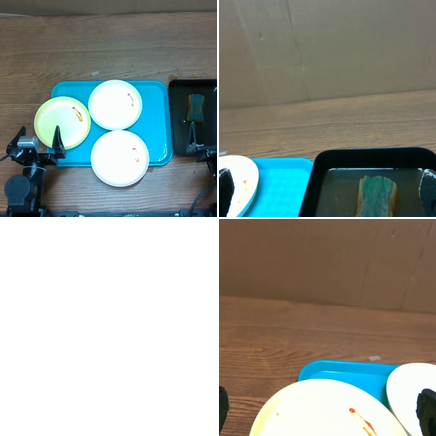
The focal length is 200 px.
distance, fingertips to the yellow-green plate @ (322, 409) ... 0.195 meters
